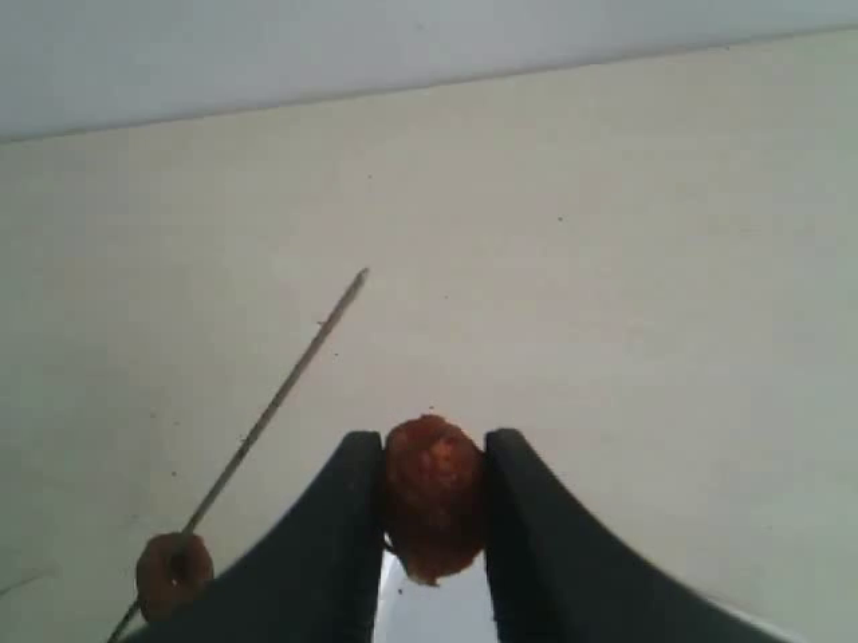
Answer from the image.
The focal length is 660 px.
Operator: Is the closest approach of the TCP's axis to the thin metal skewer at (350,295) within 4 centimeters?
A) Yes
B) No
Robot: B
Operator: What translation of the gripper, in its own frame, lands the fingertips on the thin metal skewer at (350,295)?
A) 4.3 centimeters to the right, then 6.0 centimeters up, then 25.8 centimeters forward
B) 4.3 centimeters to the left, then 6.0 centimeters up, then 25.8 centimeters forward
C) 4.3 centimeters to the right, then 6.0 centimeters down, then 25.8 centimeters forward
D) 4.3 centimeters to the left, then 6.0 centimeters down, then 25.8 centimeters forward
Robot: D
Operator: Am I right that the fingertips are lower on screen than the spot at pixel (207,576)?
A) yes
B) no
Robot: B
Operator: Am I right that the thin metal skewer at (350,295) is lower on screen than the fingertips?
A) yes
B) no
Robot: B
